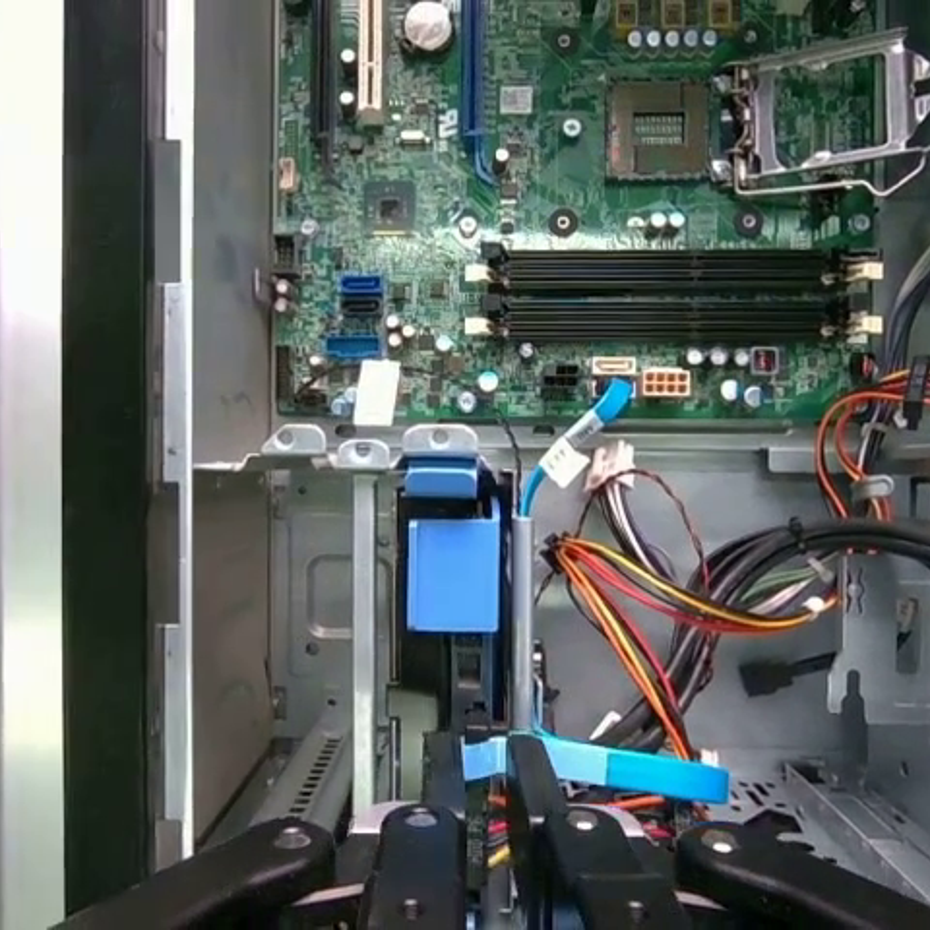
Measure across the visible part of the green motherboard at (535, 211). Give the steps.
Actual span ≈ 24.4 cm
Endpoints: (276, 211), (872, 211)
Span in the image = 872 - 276 = 596 px
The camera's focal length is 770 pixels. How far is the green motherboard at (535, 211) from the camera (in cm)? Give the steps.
Depth = focal length · actual span / span in the image = 770 · 24.4 / 596 = 31.5 cm
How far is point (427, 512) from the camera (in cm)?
17.9
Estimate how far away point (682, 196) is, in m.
0.311
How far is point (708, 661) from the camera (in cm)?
26.8
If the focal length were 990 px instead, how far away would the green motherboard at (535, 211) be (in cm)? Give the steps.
Depth = focal length · actual span / span in the image = 990 · 24.4 / 596 = 40.5 cm
